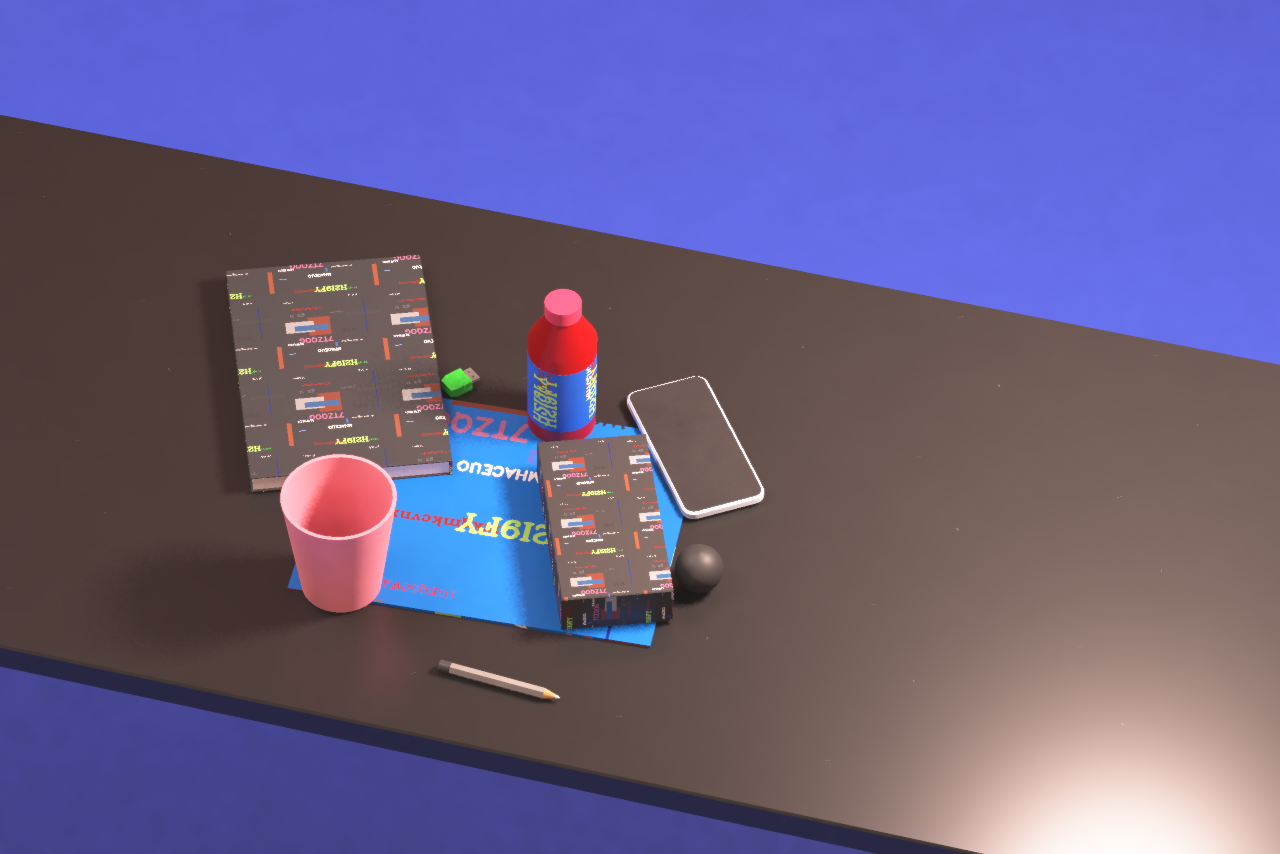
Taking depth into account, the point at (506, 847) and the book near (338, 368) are 0.73m apart.
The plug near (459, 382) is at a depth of 4.17m.
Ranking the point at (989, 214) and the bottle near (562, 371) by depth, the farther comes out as the point at (989, 214).
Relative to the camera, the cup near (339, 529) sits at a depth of 4.03m.
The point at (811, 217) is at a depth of 5.32m.
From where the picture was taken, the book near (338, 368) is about 4.17m away.
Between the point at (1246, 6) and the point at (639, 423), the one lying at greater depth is the point at (1246, 6).
